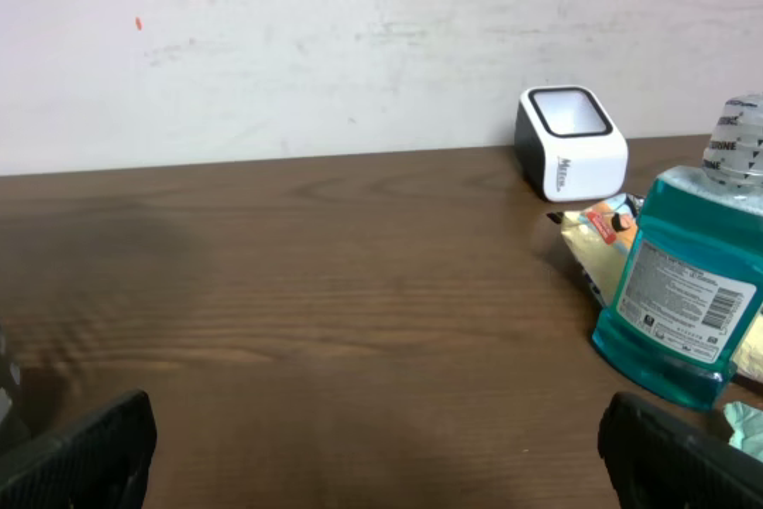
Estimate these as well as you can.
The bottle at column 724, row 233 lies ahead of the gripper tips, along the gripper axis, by 13.4cm.
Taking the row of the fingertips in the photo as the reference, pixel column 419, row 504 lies below it.
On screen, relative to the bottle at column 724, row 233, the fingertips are lower.
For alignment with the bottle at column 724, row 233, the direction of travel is right.
